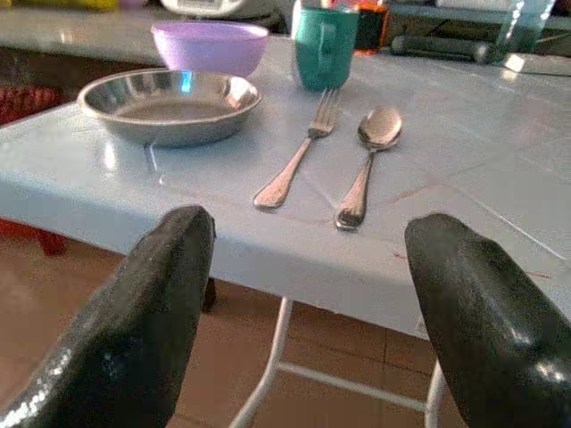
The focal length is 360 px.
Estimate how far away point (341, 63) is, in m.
0.42
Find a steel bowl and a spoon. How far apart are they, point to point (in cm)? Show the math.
Steel bowl: pixel (157, 107), depth: about 36.0 cm
Spoon: pixel (381, 125), depth: about 33.6 cm
Gap in the image plane: about 21.9 cm
Depth gap = 36.0 - 33.6 = 2.4 cm
Straight-line distance = sqrt(gap in the image plane^2 + depth gap^2) = sqrt(21.9^2 + 2.4^2) = 22.0 cm
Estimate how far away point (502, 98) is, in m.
0.50
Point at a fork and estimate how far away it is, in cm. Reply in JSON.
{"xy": [272, 195], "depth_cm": 24.8}
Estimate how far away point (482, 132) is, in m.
0.39
